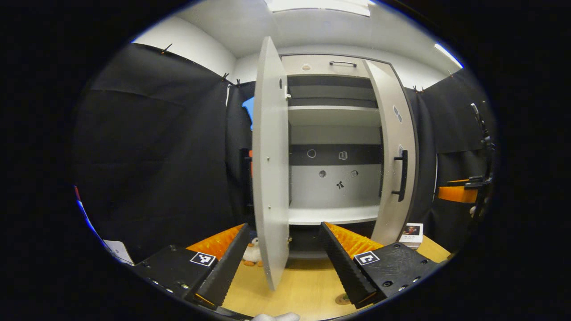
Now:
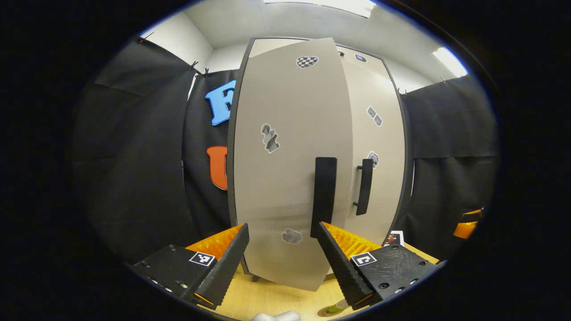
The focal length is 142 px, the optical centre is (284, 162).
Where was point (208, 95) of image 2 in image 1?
[244, 104]
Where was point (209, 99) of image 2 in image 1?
[245, 108]
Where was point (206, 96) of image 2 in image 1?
[242, 105]
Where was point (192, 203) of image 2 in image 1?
[233, 200]
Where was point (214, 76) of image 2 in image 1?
[246, 86]
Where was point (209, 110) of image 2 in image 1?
[247, 117]
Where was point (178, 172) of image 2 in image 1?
[222, 172]
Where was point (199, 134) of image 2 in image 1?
[240, 139]
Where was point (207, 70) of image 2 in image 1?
[238, 81]
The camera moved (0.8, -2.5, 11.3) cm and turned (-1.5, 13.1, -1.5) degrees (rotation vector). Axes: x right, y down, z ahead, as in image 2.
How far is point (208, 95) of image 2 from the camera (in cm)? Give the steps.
Same point in image 1: (244, 104)
Lens distortion: too large to triangulate
Depth by eye ≈ 79.5 cm
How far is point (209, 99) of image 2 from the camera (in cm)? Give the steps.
Same point in image 1: (245, 108)
Lens distortion: too large to triangulate
Depth by eye ≈ 80.9 cm
